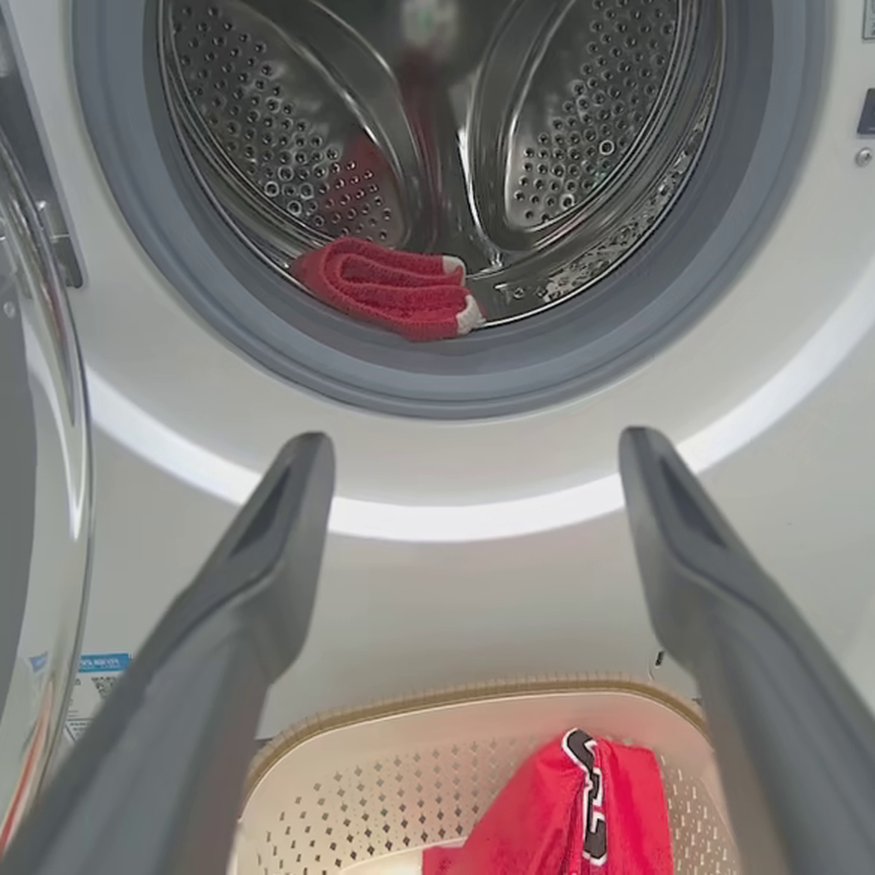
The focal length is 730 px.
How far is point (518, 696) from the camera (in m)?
0.40
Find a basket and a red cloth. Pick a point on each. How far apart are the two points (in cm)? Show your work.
Basket: at (381, 775), depth ~ 40.5 cm
Red cloth: at (387, 287), depth ~ 37.0 cm
Offset in the image plane ~ 26.9 cm
Depth offset = 40.5 - 37.0 = 3.5 cm
Distance = sqrt(offset in the image plane**2 + depth offset**2) = sqrt(26.9**2 + 3.5**2) = 27.1 cm
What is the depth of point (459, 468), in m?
0.37
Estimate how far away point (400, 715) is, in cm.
38.9
